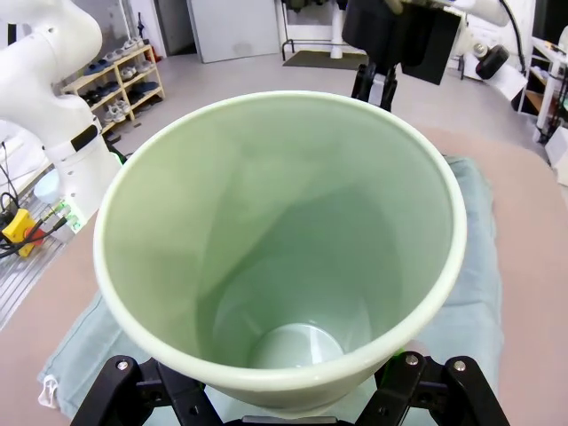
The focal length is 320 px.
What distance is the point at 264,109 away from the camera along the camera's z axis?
112mm

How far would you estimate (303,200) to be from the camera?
0.133m

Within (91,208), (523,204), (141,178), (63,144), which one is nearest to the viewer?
(141,178)

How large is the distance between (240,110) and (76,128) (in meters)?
0.484

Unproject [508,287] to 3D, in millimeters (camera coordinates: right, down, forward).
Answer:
(201, 61, 240)

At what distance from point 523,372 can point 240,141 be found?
259mm

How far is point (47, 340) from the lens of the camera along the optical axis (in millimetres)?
243

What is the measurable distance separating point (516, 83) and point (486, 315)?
0.656 ft

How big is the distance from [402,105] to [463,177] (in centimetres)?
234.9

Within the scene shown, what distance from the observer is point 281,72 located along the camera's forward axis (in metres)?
3.137

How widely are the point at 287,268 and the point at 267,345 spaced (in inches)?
1.99

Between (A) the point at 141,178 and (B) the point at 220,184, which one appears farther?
(B) the point at 220,184

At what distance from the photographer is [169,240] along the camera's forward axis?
0.110 m

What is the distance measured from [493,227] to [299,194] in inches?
10.48

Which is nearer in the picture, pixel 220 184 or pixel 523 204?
pixel 220 184

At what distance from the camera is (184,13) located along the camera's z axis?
3986 millimetres

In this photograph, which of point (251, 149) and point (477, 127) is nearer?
point (251, 149)

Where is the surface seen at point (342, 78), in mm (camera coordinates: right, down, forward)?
(523, -1363, 2863)

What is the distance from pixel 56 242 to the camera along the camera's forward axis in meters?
0.554

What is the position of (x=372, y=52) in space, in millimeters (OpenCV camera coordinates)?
(64, -126, 214)

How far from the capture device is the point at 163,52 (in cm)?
408.6

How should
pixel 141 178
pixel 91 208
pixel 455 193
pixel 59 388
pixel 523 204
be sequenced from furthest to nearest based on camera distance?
pixel 91 208 > pixel 523 204 > pixel 59 388 > pixel 141 178 > pixel 455 193

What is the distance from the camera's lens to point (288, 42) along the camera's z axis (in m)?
3.433
